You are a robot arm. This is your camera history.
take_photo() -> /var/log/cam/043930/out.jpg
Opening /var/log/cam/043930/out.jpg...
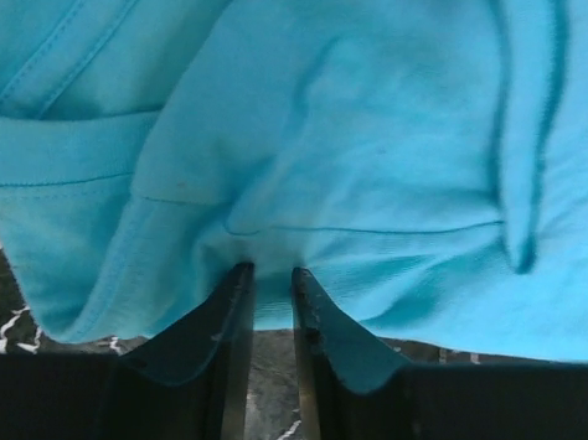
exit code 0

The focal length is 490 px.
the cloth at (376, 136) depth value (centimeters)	13.3
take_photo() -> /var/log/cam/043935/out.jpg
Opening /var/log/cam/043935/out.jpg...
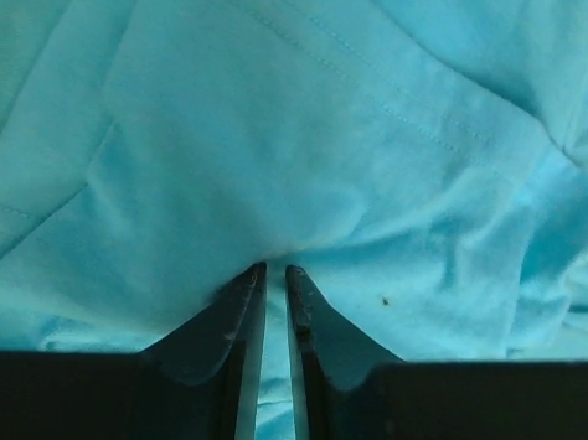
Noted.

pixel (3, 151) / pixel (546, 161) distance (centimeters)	16.5
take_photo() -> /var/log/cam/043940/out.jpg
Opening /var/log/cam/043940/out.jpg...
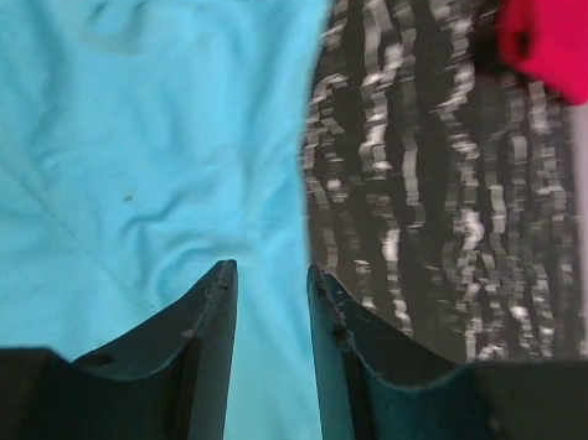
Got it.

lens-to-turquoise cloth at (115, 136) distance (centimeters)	26.6
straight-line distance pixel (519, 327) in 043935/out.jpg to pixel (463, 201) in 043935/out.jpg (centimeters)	6.9
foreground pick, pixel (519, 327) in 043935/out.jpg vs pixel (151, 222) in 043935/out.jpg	pixel (151, 222) in 043935/out.jpg
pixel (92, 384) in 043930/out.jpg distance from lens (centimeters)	3.3
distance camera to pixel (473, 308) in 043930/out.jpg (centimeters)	17.3
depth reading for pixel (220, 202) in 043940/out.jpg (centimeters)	31.1
